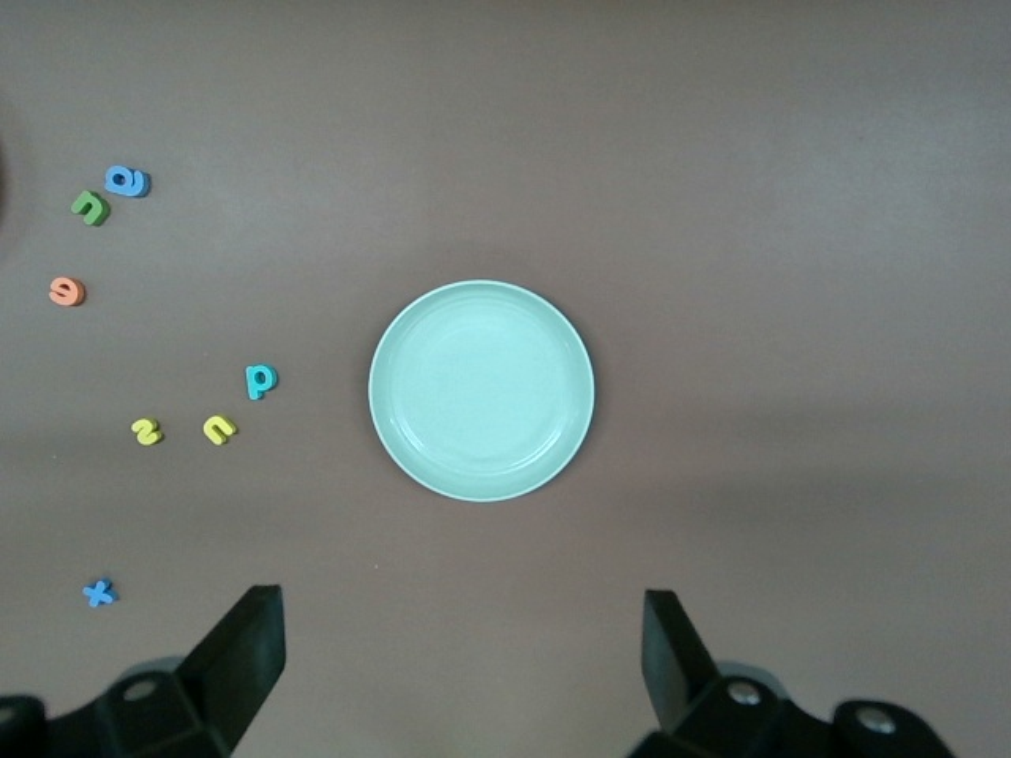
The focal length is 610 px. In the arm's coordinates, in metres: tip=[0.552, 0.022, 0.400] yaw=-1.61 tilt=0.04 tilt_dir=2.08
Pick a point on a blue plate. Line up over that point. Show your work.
Blue plate: at (482, 371)
Spot straight below the gripper: (508, 387)
Offset right in the image ≈ -0.023 m
Offset up in the image ≈ 0.015 m
Image right, in the arm's axes = (cos(yaw), sin(yaw)) = (cos(-1.61), sin(-1.61)) = (-0.039, -0.999)
Image up, in the arm's axes = (-sin(yaw), cos(yaw)) = (0.999, -0.039)
Move = offset right × image right + offset up × image up = -0.023 × (-0.039, -0.999) + 0.015 × (0.999, -0.039) = (0.016, 0.022) m
Goal = tip + move = (0.552, 0.022) + (0.016, 0.022) = (0.568, 0.044) m
Distance to move = √(0.016² + 0.022²) = 0.027 m
Lined up before the move (within 0.02 m)? 0.027 ≥ 0.02, so no
